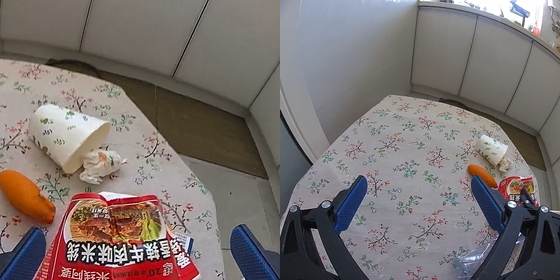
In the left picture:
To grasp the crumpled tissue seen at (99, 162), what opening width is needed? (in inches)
1.3

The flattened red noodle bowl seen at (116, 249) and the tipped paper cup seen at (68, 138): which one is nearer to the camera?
flattened red noodle bowl

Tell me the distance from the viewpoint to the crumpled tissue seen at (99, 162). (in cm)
25.0

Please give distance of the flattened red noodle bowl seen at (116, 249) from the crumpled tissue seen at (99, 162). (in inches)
4.5

